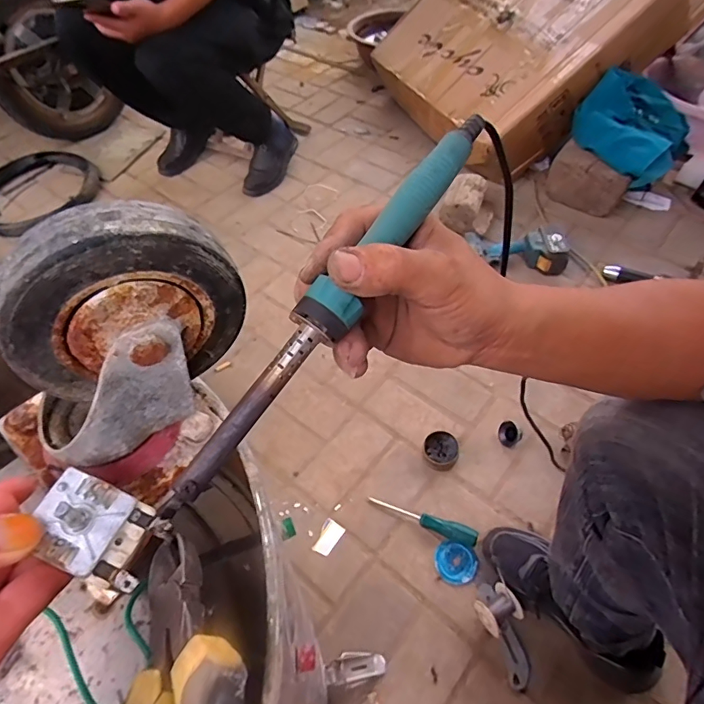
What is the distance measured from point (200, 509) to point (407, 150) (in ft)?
4.43

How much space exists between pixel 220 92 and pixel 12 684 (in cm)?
123.9

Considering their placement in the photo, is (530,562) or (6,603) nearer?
(6,603)

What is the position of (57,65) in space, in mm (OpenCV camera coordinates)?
(-868, -844, 1382)

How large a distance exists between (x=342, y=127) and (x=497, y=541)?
1.36 meters

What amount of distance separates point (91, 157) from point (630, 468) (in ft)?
5.58

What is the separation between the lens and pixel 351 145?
149.2 centimetres

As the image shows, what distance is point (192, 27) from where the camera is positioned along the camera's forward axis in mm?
1059

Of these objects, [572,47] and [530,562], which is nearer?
[530,562]

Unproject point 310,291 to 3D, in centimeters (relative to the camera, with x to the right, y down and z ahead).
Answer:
(-1.9, -2.8, 21.8)

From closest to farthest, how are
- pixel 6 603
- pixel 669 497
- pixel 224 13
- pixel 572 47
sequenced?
pixel 6 603 < pixel 669 497 < pixel 224 13 < pixel 572 47

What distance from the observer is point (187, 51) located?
107.8 cm

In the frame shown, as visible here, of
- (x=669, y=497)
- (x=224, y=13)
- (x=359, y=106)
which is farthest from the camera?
(x=359, y=106)

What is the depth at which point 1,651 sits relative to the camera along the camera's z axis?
17.6 centimetres

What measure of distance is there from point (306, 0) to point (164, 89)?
1469 mm

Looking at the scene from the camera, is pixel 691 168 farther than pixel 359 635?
Yes

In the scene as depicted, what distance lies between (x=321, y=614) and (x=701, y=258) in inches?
45.85

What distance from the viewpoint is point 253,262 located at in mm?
1226

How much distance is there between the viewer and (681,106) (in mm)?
1153

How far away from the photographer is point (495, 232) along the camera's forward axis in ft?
4.05

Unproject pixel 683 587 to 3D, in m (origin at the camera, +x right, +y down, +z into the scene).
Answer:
(0.262, 0.186, 0.371)

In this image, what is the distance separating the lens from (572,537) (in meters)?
0.53

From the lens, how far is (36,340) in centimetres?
18.2
